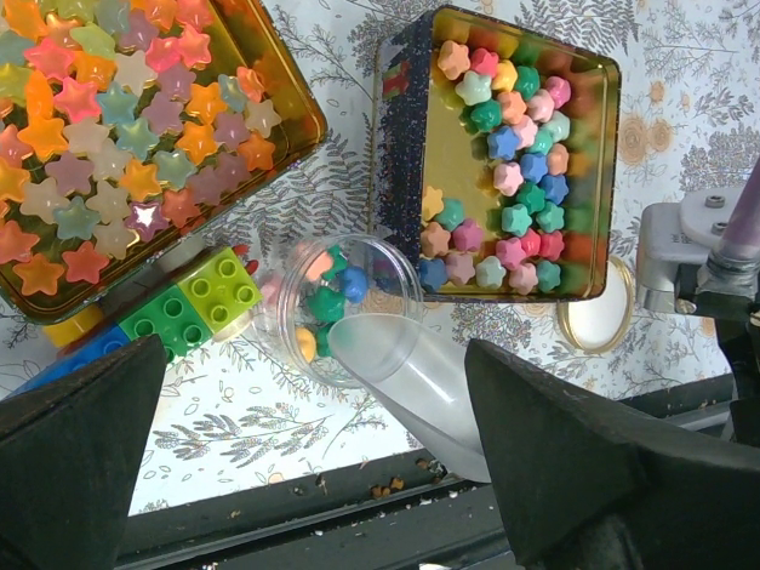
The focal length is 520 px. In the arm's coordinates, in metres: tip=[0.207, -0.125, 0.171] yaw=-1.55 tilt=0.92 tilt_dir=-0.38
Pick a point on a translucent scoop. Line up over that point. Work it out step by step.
Translucent scoop: at (388, 364)
Where the gripper would land: (205, 312)
Offset right in the image: about 0.073 m
Offset up in the image: about -0.023 m
Image right, in the arm's axes = (cos(yaw), sin(yaw)) = (cos(-1.55), sin(-1.55)) = (0.021, -1.000)
Image up, in the arm's axes = (-sin(yaw), cos(yaw)) = (1.000, 0.021)
Move = offset right * image right + offset up * image up = 0.073 * (0.021, -1.000) + (-0.023) * (1.000, 0.021) = (-0.021, -0.073) m
Goal = tip + move = (0.207, -0.125) + (-0.021, -0.073) = (0.186, -0.198) m
Length of the move = sqrt((-0.021)^2 + (-0.073)^2) = 0.076 m
Lined up already (within 0.02 m)? 0.076 >= 0.02, so no
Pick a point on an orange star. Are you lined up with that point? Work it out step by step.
Orange star: at (38, 272)
Where the gripper would land: (205, 312)
Offset right in the image: about -0.073 m
Offset up in the image: about 0.020 m
Image right, in the arm's axes = (cos(yaw), sin(yaw)) = (cos(-1.55), sin(-1.55)) = (0.021, -1.000)
Image up, in the arm's axes = (-sin(yaw), cos(yaw)) = (1.000, 0.021)
Move = offset right * image right + offset up * image up = -0.073 * (0.021, -1.000) + 0.020 * (1.000, 0.021) = (0.018, 0.073) m
Goal = tip + move = (0.207, -0.125) + (0.018, 0.073) = (0.225, -0.052) m
Length of the move = sqrt(0.018^2 + 0.073^2) = 0.075 m
Lined up (within 0.02 m)? 0.075 >= 0.02, so no
